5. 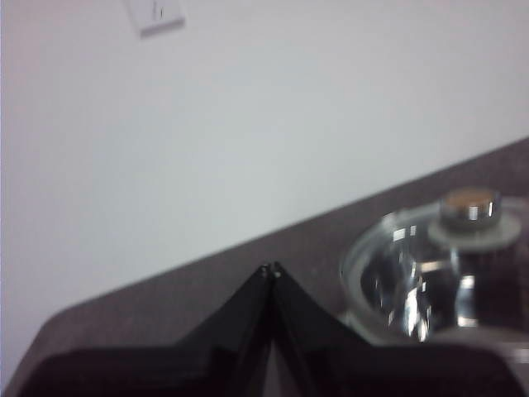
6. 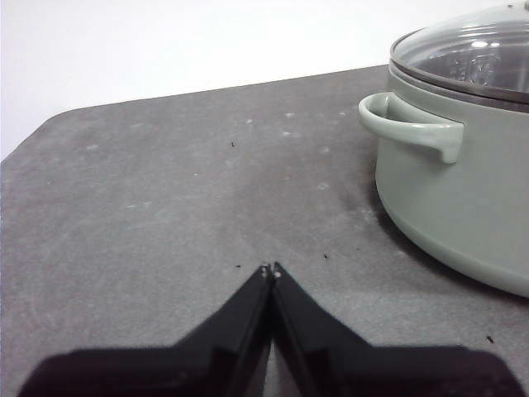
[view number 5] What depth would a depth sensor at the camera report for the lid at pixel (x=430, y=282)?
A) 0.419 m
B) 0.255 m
A
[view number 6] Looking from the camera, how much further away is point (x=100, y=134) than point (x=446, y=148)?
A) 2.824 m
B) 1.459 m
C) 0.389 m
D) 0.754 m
C
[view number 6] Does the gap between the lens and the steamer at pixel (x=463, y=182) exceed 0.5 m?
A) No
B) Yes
A
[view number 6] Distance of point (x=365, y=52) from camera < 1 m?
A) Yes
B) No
A
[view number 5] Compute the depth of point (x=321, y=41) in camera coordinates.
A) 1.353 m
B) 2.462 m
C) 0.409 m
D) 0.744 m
D
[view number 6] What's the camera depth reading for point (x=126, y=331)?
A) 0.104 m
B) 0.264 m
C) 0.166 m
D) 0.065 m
B
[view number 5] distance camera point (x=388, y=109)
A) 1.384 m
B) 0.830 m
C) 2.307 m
B
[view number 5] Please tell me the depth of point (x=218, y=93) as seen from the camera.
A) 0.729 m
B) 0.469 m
A
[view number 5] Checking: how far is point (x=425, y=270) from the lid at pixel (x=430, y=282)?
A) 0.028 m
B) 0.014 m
B
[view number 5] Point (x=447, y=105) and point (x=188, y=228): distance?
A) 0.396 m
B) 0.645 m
B
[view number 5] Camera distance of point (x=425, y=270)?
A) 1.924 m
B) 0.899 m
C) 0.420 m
C
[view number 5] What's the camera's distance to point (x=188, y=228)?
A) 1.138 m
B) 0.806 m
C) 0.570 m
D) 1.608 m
B
